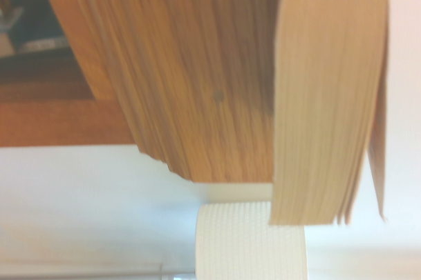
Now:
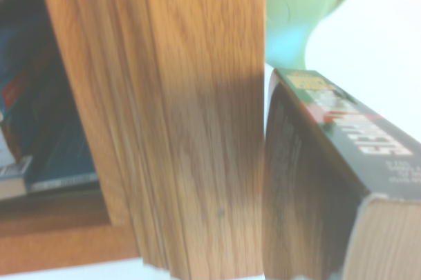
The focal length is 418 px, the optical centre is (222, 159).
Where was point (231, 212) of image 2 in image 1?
[233, 97]
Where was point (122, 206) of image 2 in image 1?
[102, 77]
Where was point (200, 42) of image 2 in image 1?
out of view
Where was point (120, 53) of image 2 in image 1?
out of view
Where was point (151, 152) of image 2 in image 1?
[117, 1]
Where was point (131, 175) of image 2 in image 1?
[101, 35]
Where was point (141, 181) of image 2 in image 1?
[115, 44]
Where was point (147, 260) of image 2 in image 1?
[143, 148]
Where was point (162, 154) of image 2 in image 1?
[130, 4]
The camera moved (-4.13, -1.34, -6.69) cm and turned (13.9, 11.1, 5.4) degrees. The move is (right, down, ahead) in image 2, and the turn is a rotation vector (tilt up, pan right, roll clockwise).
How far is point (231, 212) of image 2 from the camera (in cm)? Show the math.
Match in image 1: (233, 97)
Lens distortion: small
Corrected for the turn = (233, 97) rotated by (-13.9, -11.1, -5.4) degrees = (150, 202)
Parallax in x = 150 - 231 = -81 px
Pixels from centre = 150 - 222 = -72 px
Depth = (focal length * move right - pixels from centre * move ahead) / parallax = (418 * (-4.13) - (-72) * (-6.69)) / (-81) = (-1726.34 - 481.68) / (-81) = -2208.02 / (-81) = 27.3 cm
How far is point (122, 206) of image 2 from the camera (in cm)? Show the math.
Match in image 1: (102, 77)
Lens distortion: small
Corrected for the turn = (102, 77) rotated by (-13.9, -11.1, -5.4) degrees = (7, 194)
Parallax in x = 7 - 122 = -115 px
Pixels from centre = 7 - 222 = -215 px
Depth = (focal length * move right - pixels from centre * move ahead) / parallax = (418 * (-4.13) - (-215) * (-6.69)) / (-115) = (-1726.34 - 1438.35) / (-115) = -3164.69 / (-115) = 27.5 cm
